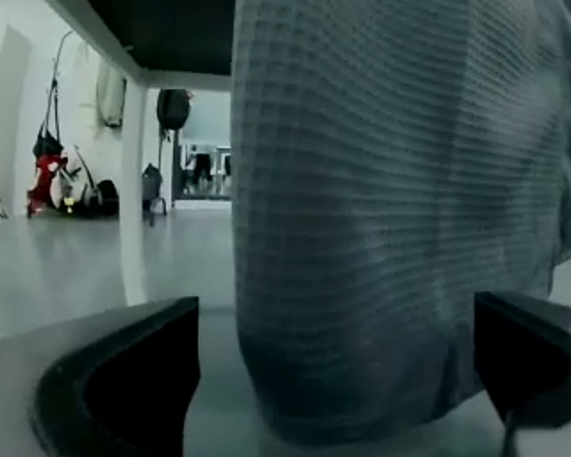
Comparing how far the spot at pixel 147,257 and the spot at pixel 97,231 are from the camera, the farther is the spot at pixel 97,231.
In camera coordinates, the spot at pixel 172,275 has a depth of 4.0 feet.
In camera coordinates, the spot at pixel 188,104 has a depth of 6.6 feet.
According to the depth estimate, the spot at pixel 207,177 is 9.3 feet from the camera.
